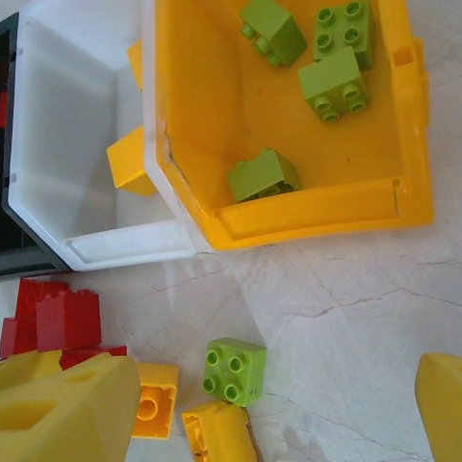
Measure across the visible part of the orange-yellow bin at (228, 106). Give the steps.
Real size ≈ 12.2 cm
Edge pixels: (158, 126), (428, 116)
Size in the image = √((428 - 158)² + (126 - 116)²) = 270 px
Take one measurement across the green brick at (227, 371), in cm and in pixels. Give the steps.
Real size ≈ 3.5 cm
Edge pixels: (205, 368), (263, 376)
Size in the image = √((263 - 205)² + (376 - 368)²) = 59 px
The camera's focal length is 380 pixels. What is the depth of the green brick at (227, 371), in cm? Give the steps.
Depth = focal length · real size / size in the image = 380 · 3.5 / 59 = 22.5 cm
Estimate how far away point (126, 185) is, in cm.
26.0
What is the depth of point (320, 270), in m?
0.226
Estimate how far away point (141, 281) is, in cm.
28.4
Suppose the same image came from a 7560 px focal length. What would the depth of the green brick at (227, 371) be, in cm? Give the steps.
Depth = focal length · real size / size in the image = 7560 · 3.5 / 59 = 448.5 cm
